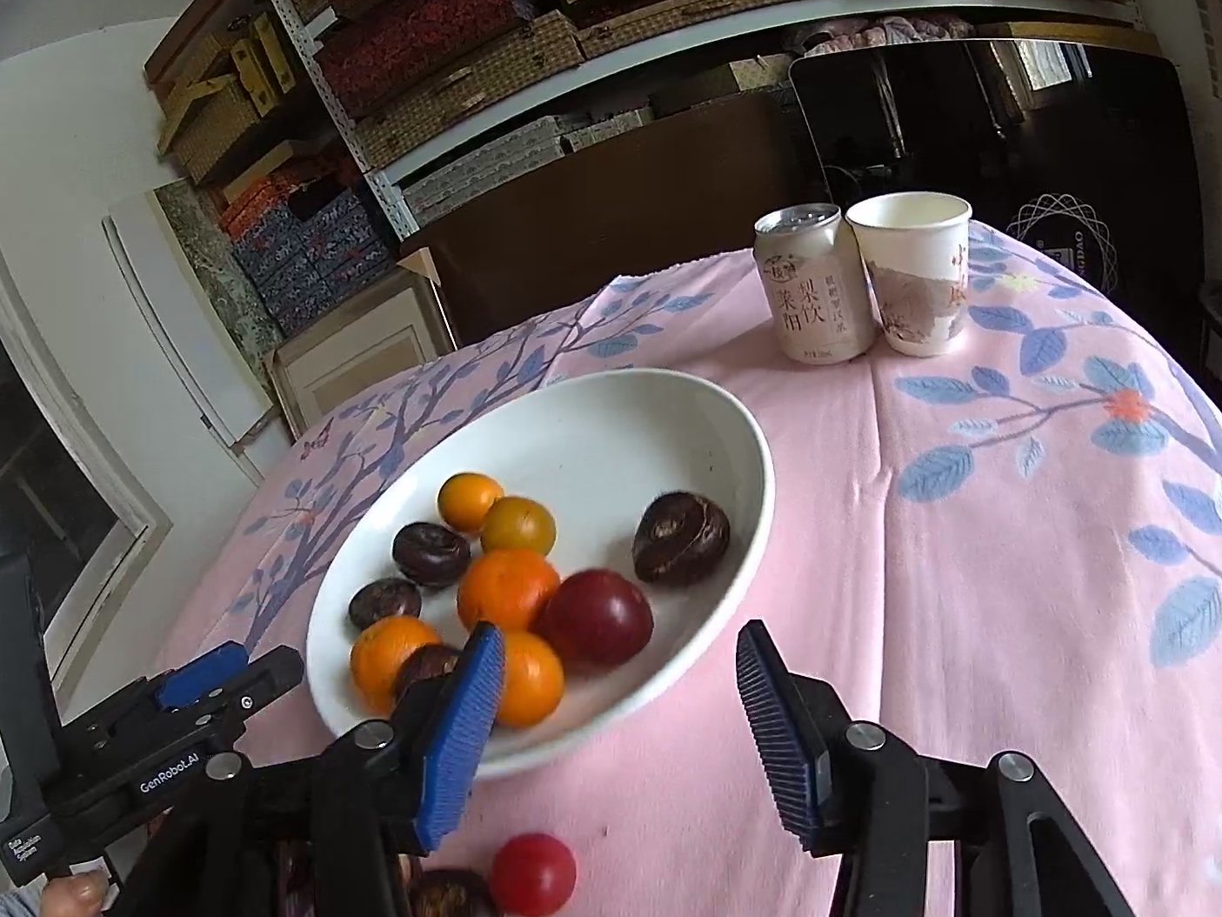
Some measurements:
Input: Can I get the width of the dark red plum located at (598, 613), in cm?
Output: 3.8 cm
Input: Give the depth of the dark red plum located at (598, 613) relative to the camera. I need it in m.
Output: 0.183 m
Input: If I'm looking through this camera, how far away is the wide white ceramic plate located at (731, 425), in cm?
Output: 25.3 cm
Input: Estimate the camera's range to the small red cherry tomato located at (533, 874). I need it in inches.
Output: 5.3 in
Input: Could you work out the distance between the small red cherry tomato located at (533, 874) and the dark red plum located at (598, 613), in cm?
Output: 9.3 cm
